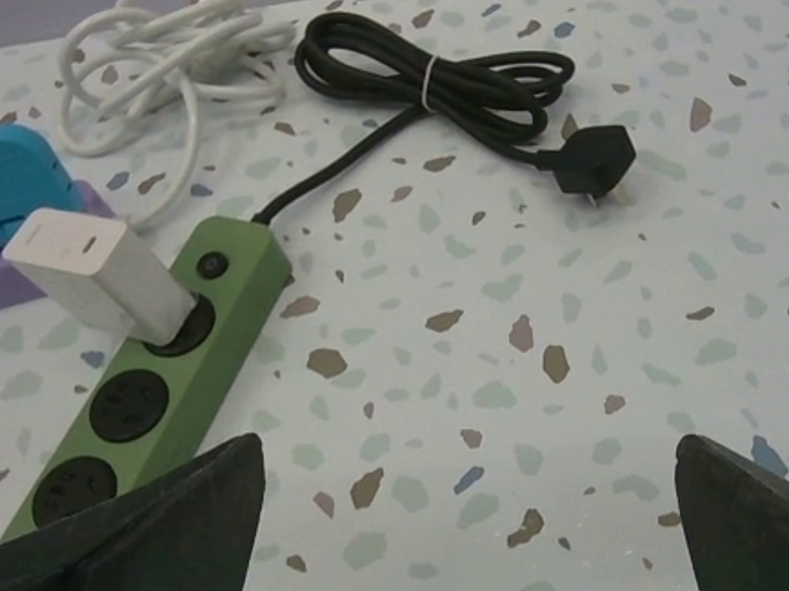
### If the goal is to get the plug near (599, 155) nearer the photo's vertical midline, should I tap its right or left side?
right

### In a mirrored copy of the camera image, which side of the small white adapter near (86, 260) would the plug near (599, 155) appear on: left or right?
left

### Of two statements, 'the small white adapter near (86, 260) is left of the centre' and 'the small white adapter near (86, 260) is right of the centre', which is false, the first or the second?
the second

